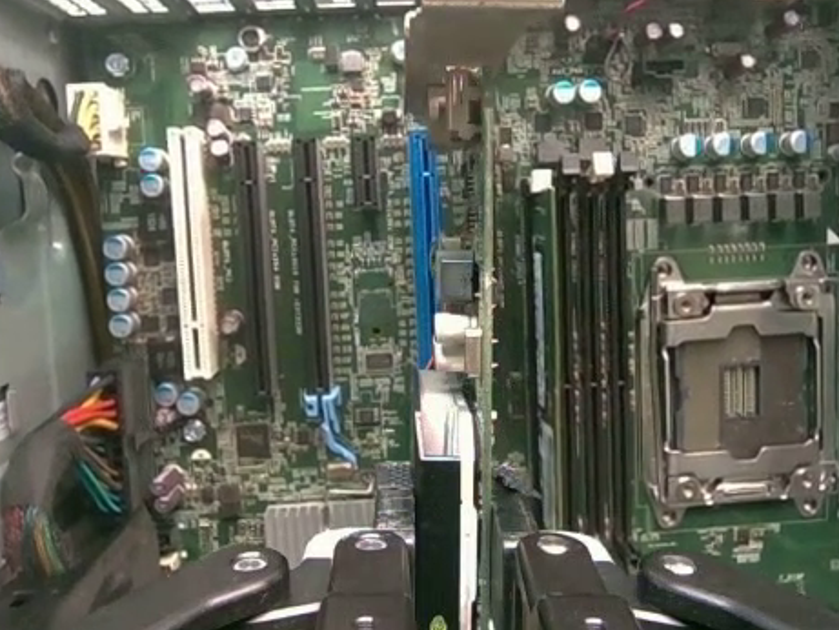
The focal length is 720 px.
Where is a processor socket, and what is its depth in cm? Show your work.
Position in the image: (737, 412)
Endpoints: (735, 283), (743, 502)
Apparent span = sqrt((743 - 735)^2 + (502 - 283)^2) = 219 px
True span ≈ 8.3 cm
Depth = focal length * true span / apparent span = 720 * 8.3 / 219 = 27.3 cm
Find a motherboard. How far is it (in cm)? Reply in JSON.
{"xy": [710, 197], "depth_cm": 25.9}
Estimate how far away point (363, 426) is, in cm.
26.3
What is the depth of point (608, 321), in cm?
26.3
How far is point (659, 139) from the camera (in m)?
0.261
